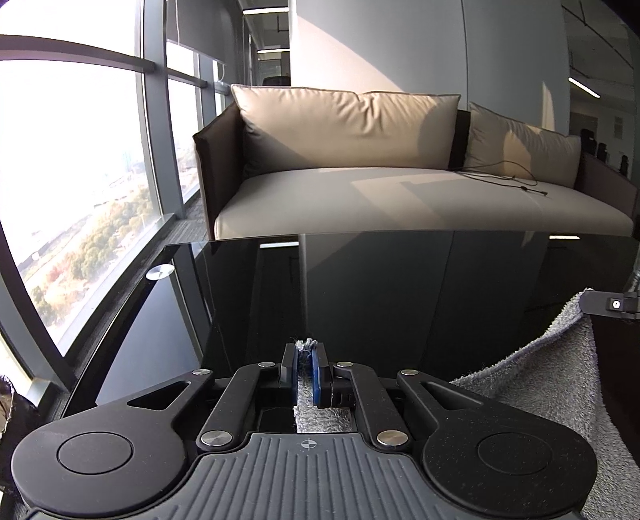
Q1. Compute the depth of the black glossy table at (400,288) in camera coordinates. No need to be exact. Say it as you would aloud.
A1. Thirty-one centimetres

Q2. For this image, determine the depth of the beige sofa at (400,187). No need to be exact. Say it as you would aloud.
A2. Eighty centimetres

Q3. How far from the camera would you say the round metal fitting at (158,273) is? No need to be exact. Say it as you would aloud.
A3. Thirty-five centimetres

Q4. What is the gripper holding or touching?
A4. It appears to be gripping part of a fluffy grey cloth between its fingers.

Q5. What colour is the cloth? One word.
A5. Grey

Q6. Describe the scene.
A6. A sofa with two large cushions stands behind a shiny dark table, in a room with tall windows on the left. The windows look out from high up over trees and hazy open land. A gripper reaches in from the bottom, and a fluffy cloth lies over the table's right side.

